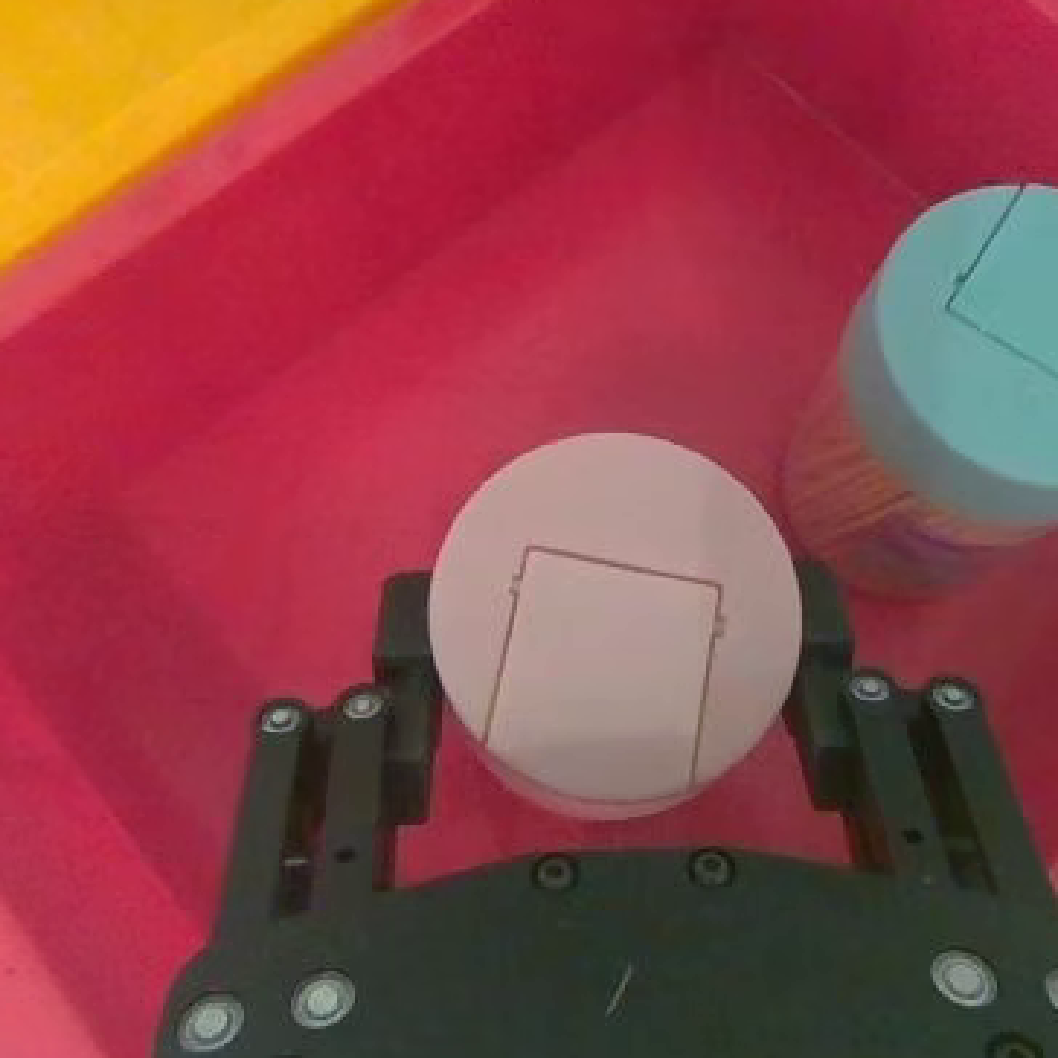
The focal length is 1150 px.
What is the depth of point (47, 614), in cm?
22.8
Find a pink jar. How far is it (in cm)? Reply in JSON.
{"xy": [614, 637], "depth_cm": 14.9}
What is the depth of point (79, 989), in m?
0.146
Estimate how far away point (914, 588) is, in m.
0.218
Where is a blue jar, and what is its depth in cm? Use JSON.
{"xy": [1021, 385], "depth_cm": 16.2}
